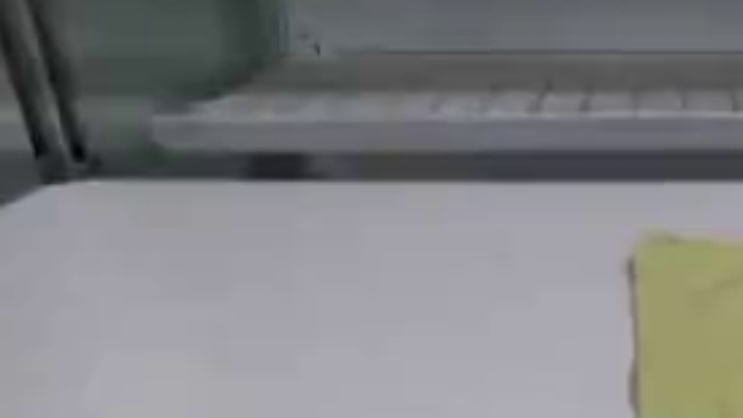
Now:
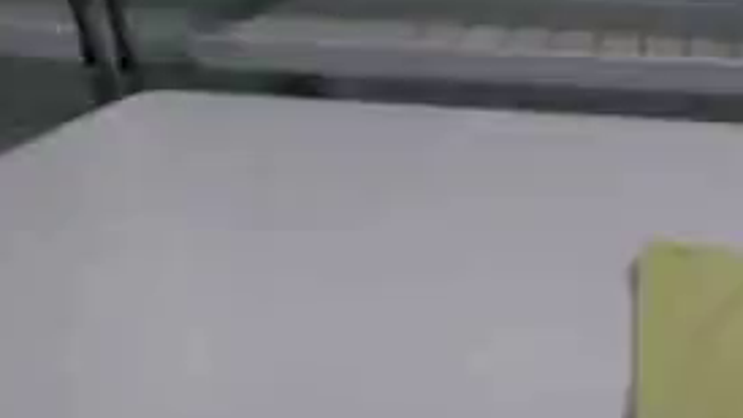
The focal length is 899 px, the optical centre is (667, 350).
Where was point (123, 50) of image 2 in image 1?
[74, 138]
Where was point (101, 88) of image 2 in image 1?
[50, 177]
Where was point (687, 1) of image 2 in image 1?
[682, 55]
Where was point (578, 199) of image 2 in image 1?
[559, 287]
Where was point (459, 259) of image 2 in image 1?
[404, 378]
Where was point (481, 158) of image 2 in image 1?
[443, 242]
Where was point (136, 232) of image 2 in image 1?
out of view
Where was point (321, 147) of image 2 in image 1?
[254, 239]
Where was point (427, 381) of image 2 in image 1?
out of view
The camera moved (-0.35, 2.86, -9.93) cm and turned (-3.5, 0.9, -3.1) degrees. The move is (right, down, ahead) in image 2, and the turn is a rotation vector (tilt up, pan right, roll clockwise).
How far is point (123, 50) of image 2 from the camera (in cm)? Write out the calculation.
In image 1: (74, 138)
Lens distortion: too large to triangulate
Depth by eye ≈ 97.1 cm
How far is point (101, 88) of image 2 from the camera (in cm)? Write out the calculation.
In image 1: (50, 177)
Lens distortion: too large to triangulate
Depth by eye ≈ 98.2 cm
